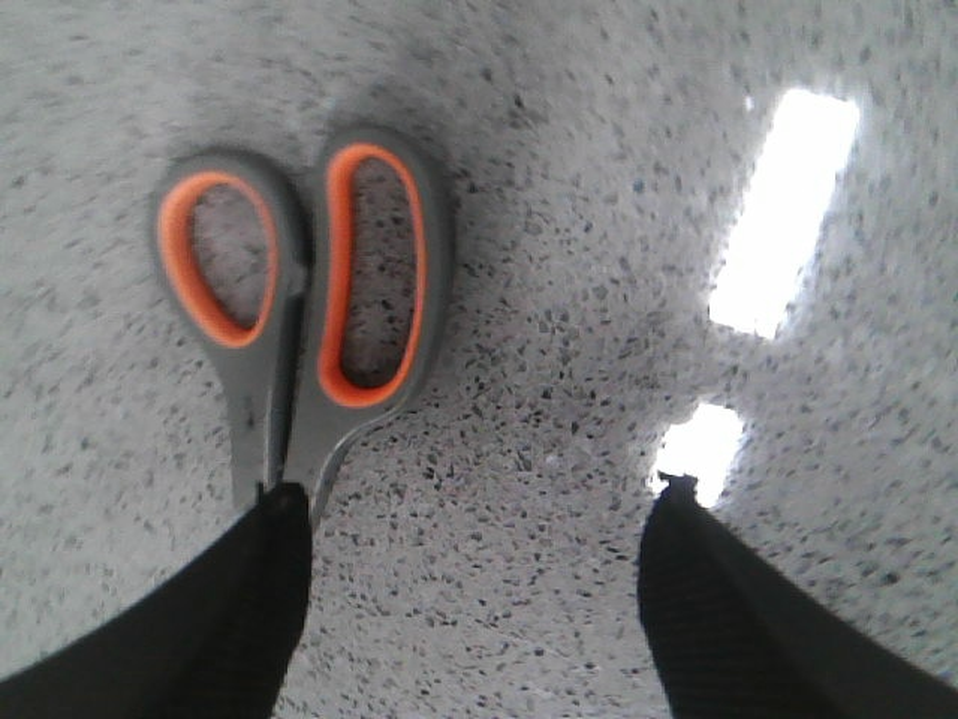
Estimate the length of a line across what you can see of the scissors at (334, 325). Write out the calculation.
Physical size ~ 6.5 cm
Opposite edges: (204, 345), (443, 310)
Size in pixels = sqrt((443 - 204)**2 + (345 - 310)**2) = 242 px
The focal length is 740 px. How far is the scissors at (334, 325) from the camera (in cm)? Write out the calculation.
Distance = focal length * physical size / size in pixels = 740 * 6.5 / 242 = 19.9 cm
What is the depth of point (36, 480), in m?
0.222
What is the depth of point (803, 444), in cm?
18.1
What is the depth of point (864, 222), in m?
0.171
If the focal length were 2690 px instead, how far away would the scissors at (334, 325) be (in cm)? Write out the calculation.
Distance = focal length * physical size / size in pixels = 2690 * 6.5 / 242 = 72.3 cm
